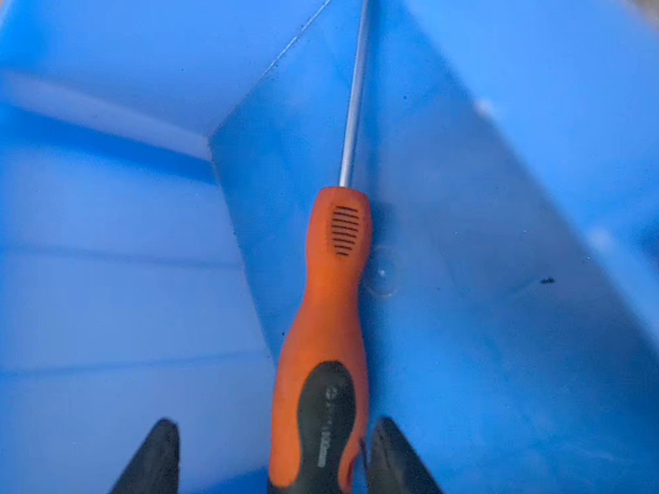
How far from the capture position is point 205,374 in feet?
0.536

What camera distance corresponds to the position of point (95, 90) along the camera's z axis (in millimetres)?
174

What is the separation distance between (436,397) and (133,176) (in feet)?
0.460

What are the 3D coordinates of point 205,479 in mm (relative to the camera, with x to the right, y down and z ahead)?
(-40, 67, 145)

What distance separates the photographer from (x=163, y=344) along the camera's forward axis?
0.156 metres

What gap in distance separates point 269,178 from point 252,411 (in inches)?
3.55

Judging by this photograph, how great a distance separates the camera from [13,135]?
0.485 ft

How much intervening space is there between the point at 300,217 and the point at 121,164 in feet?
0.262

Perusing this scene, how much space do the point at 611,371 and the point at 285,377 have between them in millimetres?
88

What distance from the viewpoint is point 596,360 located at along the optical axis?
0.412 feet

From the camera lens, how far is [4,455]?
4.17 inches

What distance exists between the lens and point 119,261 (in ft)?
0.518

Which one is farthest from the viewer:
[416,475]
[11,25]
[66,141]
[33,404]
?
[66,141]

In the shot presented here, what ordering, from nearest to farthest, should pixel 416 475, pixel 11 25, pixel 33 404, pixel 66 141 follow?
pixel 416 475
pixel 33 404
pixel 11 25
pixel 66 141

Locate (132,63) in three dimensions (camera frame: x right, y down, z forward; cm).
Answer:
(-8.3, -7.2, 17.1)

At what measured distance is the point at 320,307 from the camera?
15.3 centimetres

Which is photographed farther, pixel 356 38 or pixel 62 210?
pixel 356 38

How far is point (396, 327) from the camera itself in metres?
0.157

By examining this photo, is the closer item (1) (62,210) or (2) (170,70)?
(1) (62,210)

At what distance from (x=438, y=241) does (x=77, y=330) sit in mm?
117

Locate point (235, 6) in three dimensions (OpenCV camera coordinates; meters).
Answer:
(-0.039, -0.092, 0.170)

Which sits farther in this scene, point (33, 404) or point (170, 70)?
point (170, 70)

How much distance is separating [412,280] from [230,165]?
4.29 inches
